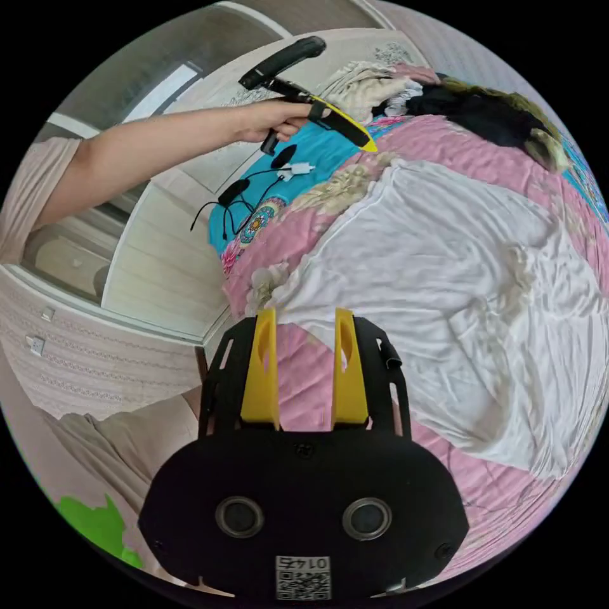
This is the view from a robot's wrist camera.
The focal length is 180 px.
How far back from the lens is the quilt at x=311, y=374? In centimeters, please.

23.1 cm

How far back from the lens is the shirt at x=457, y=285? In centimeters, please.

15.6 cm

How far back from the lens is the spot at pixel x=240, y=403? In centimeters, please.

6.2 cm

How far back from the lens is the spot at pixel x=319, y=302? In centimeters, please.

24.5 cm

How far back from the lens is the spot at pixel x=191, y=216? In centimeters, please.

65.8 cm

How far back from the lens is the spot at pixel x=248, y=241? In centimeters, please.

40.7 cm

